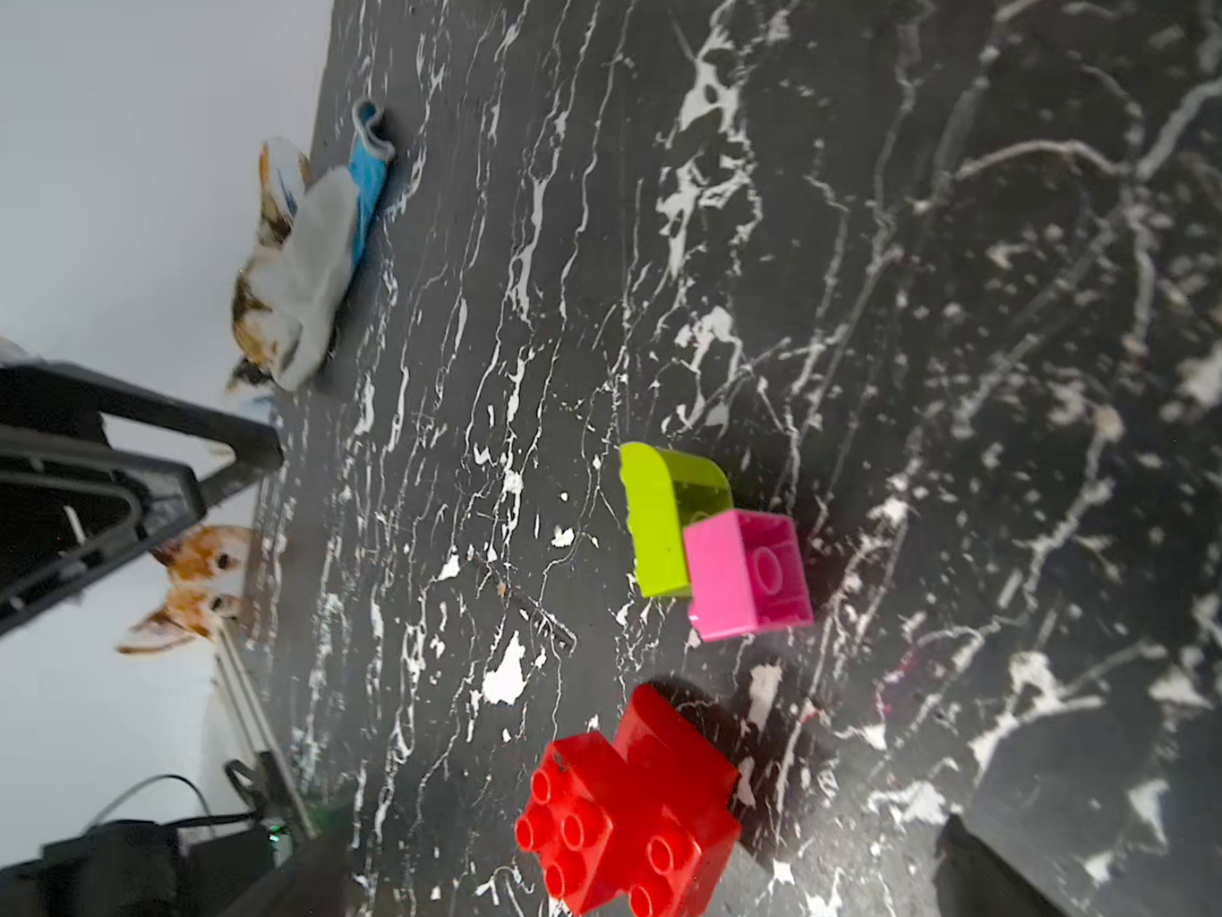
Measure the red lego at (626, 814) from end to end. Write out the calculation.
Physical size ≈ 5.9 cm
Edges: (553, 743), (710, 897)
Apparent size = √((710 − 553)² + (897 − 743)²) = 220 px
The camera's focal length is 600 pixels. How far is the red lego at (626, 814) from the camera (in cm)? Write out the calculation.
Distance = focal length × physical size ÷ apparent size = 600 × 5.9 ÷ 220 = 16.1 cm
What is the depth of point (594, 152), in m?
0.268
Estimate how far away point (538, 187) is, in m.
0.297
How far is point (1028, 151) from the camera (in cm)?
15.1
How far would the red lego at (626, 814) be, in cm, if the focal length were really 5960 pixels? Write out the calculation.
Distance = focal length × physical size ÷ apparent size = 5960 × 5.9 ÷ 220 = 159.8 cm
